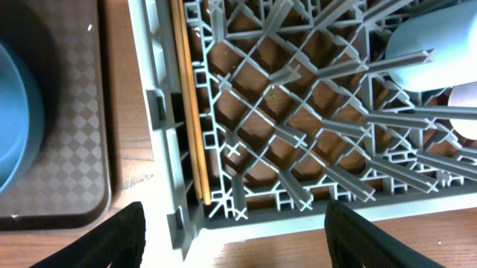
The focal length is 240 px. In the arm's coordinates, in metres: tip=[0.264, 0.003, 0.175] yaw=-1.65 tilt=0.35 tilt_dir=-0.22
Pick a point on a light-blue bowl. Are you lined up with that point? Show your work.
Light-blue bowl: pixel (16, 112)
Spot straight below the gripper: (228, 150)
Offset right in the picture ≈ -0.233 m
Offset up in the picture ≈ 0.042 m
Picture right, in the arm's axes = (cos(yaw), sin(yaw)) = (cos(-1.65), sin(-1.65)) = (-0.079, -0.997)
Picture up, in the arm's axes = (-sin(yaw), cos(yaw)) = (0.997, -0.079)
Move = offset right · picture right + offset up · picture up = -0.233 · (-0.079, -0.997) + 0.042 · (0.997, -0.079) = (0.060, 0.229) m
New position = tip + move = (0.264, 0.003) + (0.060, 0.229) = (0.324, 0.232) m
Length of the move = √(0.060² + 0.229²) = 0.237 m
Lined up (within 0.02 m)? 0.237 ≥ 0.02, so no
